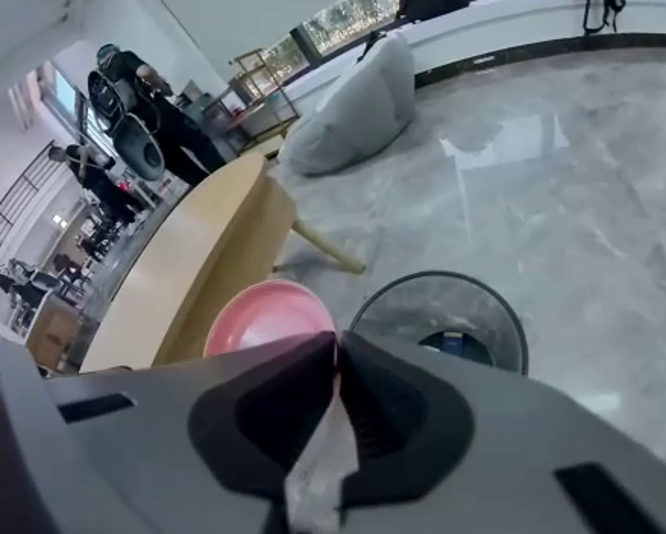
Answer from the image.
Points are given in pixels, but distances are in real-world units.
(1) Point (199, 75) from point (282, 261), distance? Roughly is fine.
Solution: 77 inches
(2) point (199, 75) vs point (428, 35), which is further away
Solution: point (199, 75)
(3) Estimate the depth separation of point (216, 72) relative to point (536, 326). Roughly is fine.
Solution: 40 inches
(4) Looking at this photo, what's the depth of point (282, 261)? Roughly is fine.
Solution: 39 inches
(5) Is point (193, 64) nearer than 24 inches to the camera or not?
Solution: no
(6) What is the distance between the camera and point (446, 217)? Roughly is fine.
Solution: 27 inches
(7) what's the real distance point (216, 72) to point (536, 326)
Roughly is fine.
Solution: 102 inches
